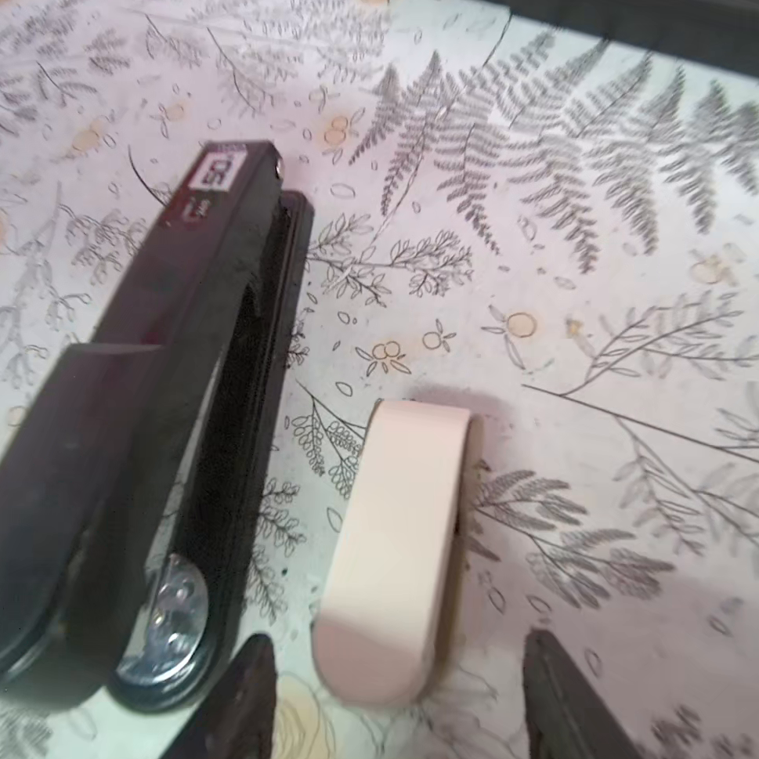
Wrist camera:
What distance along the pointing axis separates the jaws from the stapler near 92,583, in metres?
0.007 metres
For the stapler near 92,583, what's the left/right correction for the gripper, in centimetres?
left: 5.4 centimetres
